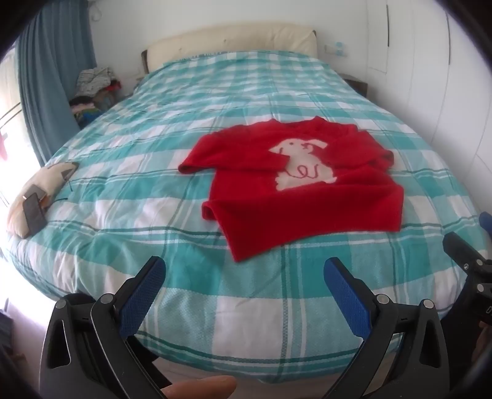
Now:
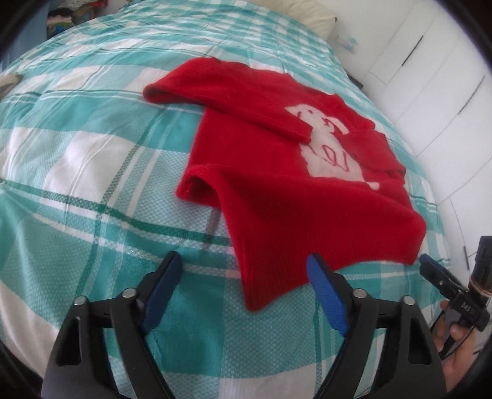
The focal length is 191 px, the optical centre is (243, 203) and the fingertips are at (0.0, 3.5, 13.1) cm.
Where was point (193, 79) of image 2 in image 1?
[204, 154]
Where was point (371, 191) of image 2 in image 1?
[328, 185]
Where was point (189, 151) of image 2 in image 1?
[208, 197]
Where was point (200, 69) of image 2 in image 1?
[208, 145]
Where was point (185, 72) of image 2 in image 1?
[199, 150]
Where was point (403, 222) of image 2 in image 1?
[376, 198]
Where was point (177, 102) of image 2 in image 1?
[199, 170]
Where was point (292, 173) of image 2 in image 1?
[266, 193]
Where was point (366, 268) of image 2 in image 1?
[328, 239]
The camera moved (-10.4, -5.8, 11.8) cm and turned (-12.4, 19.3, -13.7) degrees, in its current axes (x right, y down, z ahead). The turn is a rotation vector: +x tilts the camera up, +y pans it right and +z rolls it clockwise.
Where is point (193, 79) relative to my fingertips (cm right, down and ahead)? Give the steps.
In image 1: (204, 154)
Lens distortion: too large to triangulate
Depth ≈ 20.6 cm
Right of the camera ≈ -6.7 cm
Down from the camera ≈ -16.3 cm
Offset = (right, down, depth) - fingertips = (-6.7, -16.3, 20.6) - (0.0, 3.5, 13.1) = (-6.7, -19.8, 7.5) cm
Between the fingers? no
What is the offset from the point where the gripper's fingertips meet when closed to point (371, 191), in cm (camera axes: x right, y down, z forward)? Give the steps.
In image 1: (328, 185)
Lens distortion: too large to triangulate
Depth ≈ 17.6 cm
Right of the camera ≈ 14.2 cm
Down from the camera ≈ -1.3 cm
Offset = (right, down, depth) - fingertips = (14.2, -1.3, 17.6) - (0.0, 3.5, 13.1) = (14.2, -4.8, 4.5) cm
Between the fingers? no
